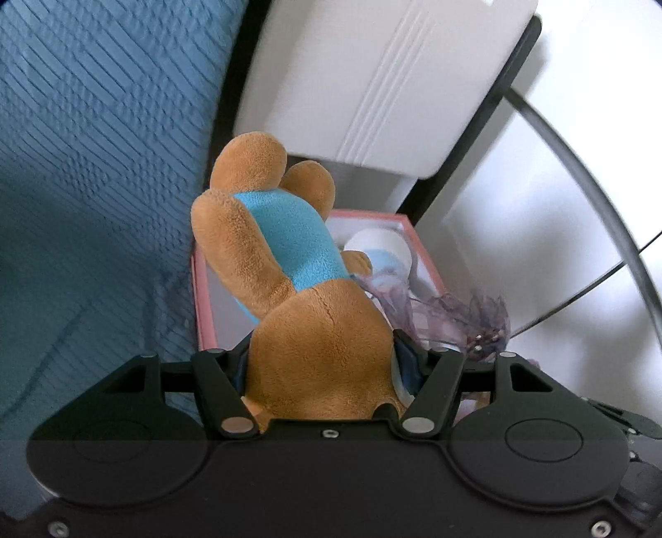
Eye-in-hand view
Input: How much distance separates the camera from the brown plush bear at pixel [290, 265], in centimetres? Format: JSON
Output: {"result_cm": 12.9}
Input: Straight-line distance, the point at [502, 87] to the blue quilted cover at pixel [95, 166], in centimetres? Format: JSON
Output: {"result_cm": 52.1}
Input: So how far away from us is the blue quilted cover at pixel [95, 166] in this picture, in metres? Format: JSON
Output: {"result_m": 0.255}
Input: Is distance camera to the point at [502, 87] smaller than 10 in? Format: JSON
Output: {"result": false}
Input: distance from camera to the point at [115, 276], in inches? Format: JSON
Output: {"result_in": 13.8}
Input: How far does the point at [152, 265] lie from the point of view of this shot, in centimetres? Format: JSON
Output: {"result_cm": 38.0}
